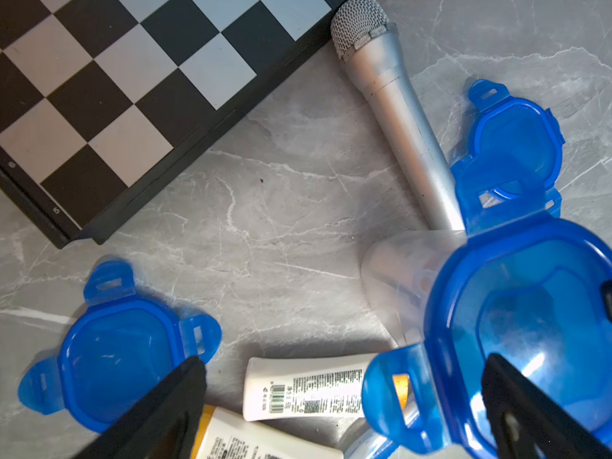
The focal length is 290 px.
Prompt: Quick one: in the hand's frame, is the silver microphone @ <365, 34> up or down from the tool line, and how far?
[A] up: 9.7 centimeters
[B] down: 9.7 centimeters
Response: [A]

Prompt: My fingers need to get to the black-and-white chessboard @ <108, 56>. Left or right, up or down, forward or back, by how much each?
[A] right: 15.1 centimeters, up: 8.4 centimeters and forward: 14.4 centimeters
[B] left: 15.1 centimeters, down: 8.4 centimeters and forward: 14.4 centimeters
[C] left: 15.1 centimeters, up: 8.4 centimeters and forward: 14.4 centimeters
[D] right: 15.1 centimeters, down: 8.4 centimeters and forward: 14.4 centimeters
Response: [C]

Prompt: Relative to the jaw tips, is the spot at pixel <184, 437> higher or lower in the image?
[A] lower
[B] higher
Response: [A]

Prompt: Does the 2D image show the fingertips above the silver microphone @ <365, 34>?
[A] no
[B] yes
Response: [A]

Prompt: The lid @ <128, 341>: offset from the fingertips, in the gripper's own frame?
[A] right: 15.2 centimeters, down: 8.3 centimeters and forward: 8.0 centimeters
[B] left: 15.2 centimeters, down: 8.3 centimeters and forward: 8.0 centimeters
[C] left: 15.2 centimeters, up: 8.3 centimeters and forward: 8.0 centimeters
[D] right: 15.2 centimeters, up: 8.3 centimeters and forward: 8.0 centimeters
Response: [B]

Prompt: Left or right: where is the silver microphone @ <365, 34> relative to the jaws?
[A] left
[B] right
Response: [B]

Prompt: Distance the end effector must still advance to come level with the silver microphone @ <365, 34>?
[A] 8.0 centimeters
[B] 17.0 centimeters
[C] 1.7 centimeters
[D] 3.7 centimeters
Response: [B]

